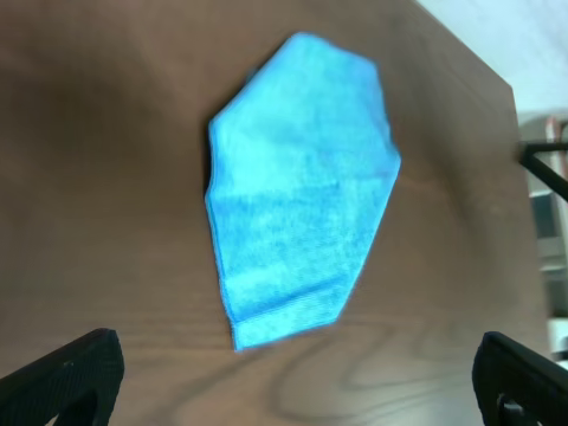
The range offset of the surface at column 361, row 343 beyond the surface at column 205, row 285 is 0.113 m.
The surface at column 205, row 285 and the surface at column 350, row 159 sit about 0.236 m from each other.
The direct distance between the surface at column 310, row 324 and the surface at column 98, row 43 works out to 0.291 m.
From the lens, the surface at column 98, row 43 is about 0.277 m away.
